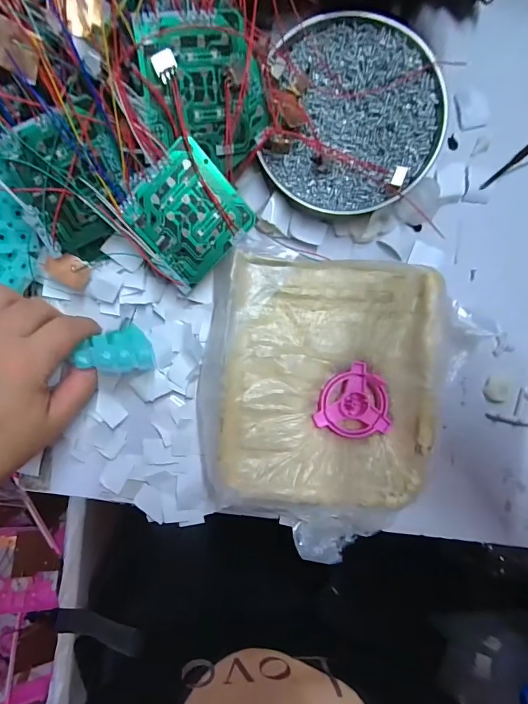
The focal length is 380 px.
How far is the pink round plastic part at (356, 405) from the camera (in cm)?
28.4
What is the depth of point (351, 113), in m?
0.269
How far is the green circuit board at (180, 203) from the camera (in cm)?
26.5
